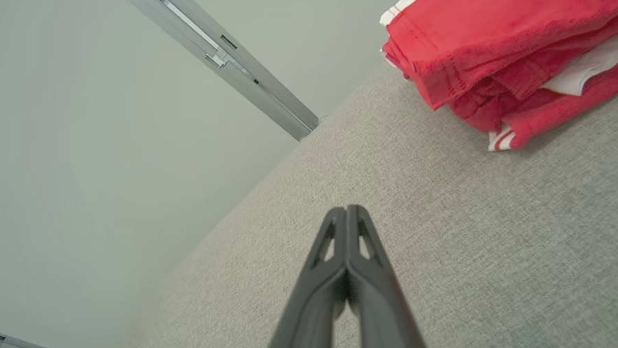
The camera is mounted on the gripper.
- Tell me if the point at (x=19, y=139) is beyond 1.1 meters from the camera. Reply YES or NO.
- NO
